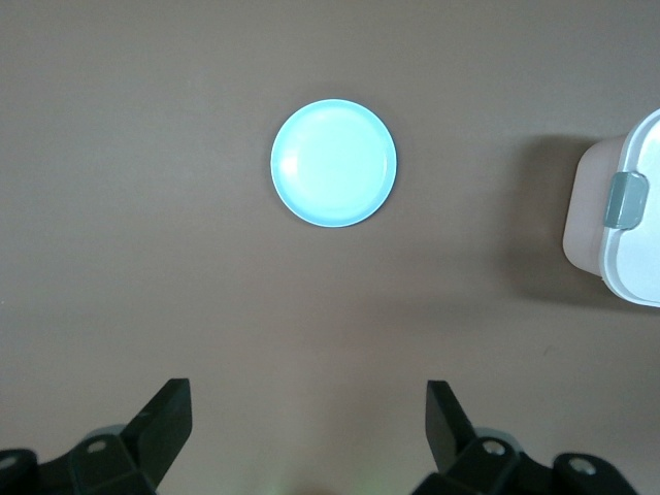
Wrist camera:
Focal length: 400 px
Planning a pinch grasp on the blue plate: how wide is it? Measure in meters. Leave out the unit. 0.183
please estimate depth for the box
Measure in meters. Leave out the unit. 0.460
